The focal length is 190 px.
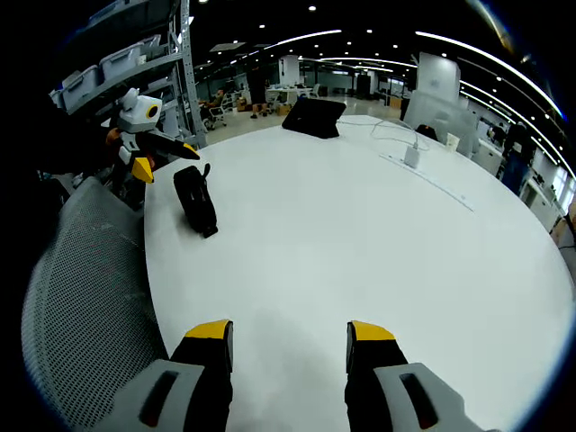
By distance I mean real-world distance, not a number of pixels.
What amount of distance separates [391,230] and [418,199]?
5.02 inches

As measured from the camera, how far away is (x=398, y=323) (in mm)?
161

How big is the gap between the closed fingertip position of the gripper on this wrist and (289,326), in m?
0.058

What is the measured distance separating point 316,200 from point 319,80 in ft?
19.212

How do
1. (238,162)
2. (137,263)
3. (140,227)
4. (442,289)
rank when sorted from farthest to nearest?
(238,162), (140,227), (137,263), (442,289)

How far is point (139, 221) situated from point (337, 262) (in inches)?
15.34

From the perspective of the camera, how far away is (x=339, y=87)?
14.268 ft

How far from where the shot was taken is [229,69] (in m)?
3.729

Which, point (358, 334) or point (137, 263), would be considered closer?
point (358, 334)

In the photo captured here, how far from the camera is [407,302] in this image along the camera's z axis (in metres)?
0.176

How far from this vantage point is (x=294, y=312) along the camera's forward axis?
0.181 m

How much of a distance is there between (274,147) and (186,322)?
18.19 inches

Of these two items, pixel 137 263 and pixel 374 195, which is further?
pixel 374 195

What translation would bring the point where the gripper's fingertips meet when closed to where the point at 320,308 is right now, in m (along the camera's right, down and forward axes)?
(0.028, 0.021, 0.058)

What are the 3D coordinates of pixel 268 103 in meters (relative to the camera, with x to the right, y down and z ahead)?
(-0.469, -2.783, 3.572)

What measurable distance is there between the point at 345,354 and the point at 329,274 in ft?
0.307

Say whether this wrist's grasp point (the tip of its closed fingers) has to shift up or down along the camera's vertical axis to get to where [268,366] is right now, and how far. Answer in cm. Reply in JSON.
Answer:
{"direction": "down", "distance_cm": 6.6}

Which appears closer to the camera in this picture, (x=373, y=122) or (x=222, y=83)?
(x=373, y=122)

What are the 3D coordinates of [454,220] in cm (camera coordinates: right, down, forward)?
(31.5, -1.4, 26.5)

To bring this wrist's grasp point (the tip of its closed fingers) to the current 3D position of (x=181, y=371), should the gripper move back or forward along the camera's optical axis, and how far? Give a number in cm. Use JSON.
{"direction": "back", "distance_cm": 7.5}

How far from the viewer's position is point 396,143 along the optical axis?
1.747ft

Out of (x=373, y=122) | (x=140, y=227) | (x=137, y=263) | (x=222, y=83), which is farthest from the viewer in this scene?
(x=222, y=83)

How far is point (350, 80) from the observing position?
417.2 cm

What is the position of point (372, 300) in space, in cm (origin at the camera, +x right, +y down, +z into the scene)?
(9.0, 7.9, 18.4)

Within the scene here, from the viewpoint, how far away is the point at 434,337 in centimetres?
14.0

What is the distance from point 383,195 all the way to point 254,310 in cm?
28.6

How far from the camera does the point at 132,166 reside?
20.5cm
